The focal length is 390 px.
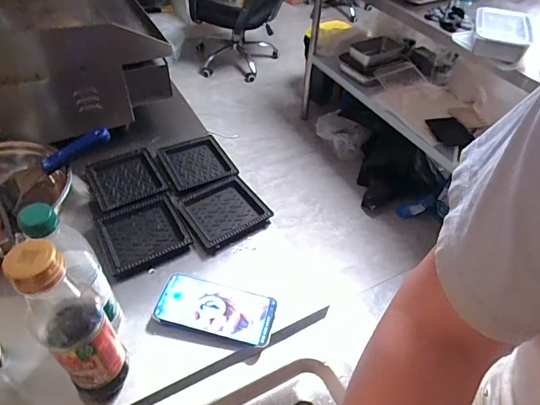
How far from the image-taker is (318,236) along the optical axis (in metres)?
1.974

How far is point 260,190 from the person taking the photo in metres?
2.282

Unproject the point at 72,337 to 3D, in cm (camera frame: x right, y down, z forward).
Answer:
(-19.5, 13.3, 38.6)

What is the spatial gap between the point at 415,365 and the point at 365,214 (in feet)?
5.984

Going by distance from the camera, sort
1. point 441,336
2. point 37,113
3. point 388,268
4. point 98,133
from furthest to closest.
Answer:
point 388,268 → point 37,113 → point 98,133 → point 441,336

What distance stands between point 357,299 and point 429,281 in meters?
1.577

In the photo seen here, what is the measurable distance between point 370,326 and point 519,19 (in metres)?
1.336

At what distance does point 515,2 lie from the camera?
1863mm

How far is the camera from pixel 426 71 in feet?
7.211

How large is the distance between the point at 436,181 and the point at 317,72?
1093 millimetres

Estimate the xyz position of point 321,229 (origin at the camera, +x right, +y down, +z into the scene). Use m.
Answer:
(0.264, 0.139, 2.020)

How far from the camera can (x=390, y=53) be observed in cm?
226.2

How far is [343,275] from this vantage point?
187.5cm

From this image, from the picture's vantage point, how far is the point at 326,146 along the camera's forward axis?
239.9 centimetres

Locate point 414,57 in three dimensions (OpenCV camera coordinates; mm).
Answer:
(827, -832, 2247)

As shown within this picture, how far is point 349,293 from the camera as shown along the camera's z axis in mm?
1811

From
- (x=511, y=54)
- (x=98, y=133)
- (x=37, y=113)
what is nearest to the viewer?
(x=98, y=133)

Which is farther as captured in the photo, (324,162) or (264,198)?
(324,162)

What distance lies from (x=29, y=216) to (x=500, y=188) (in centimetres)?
40.1

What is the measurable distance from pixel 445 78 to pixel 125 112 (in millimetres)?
1916

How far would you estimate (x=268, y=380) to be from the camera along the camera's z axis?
20.92 inches

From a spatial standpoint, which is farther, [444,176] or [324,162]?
[324,162]
